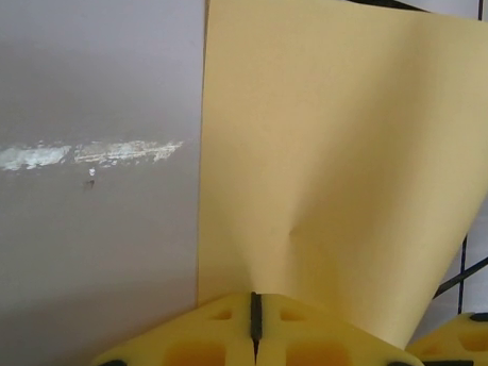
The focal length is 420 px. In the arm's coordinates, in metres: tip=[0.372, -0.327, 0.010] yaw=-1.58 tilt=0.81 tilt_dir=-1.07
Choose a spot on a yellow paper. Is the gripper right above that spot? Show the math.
Yellow paper: at (362, 123)
Where the gripper would land: (247, 310)
Error right in the picture: about 0.033 m
Error up in the picture: about 0.041 m
Picture right, in the arm's axes = (cos(yaw), sin(yaw)) = (cos(-1.58), sin(-1.58)) = (-0.009, -1.000)
Picture up, in the arm's axes = (-sin(yaw), cos(yaw)) = (1.000, -0.009)
Move = error right * picture right + error up * picture up = 0.033 * (-0.009, -1.000) + 0.041 * (1.000, -0.009) = (0.041, -0.033) m
Target = tip + move = (0.372, -0.327) + (0.041, -0.033) = (0.413, -0.360) m
Distance to move = sqrt(0.041^2 + (-0.033)^2) = 0.053 m
Lined up (within 0.02 m)? 0.053 >= 0.02, so no
